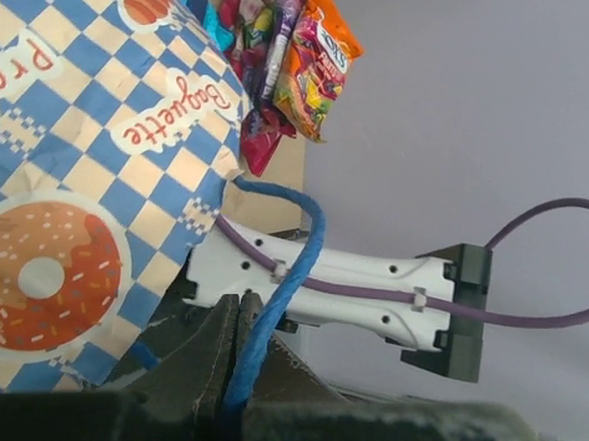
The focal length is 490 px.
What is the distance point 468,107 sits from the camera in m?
0.817

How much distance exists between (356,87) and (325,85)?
279 mm

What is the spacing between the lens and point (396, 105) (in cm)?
86.9

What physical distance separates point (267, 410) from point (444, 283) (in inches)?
12.70

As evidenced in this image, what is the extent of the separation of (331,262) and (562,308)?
1.930 ft

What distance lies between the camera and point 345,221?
0.930m

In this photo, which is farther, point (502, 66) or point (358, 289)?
point (502, 66)

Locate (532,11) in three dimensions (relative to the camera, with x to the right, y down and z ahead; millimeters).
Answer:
(370, -326, 769)

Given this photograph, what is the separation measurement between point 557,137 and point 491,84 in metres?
0.132

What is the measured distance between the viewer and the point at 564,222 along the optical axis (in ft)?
2.490

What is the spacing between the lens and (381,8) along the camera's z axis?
34.23 inches

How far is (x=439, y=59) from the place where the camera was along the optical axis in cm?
83.3

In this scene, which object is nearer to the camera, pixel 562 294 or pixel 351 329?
pixel 562 294

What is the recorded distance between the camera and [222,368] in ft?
0.293

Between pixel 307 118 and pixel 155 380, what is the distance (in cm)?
55.7

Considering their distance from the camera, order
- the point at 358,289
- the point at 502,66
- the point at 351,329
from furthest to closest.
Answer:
the point at 351,329 > the point at 502,66 > the point at 358,289

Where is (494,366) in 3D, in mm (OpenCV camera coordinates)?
(327, 240, 809)

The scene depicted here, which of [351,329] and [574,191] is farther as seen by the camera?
[351,329]

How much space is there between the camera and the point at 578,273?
2.473 feet

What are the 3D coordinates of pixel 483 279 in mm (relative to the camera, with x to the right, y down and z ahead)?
(129, 41, 340)

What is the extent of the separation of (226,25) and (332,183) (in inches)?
15.75

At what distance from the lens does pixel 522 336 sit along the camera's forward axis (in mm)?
790

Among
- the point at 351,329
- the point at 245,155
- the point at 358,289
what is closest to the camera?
the point at 358,289
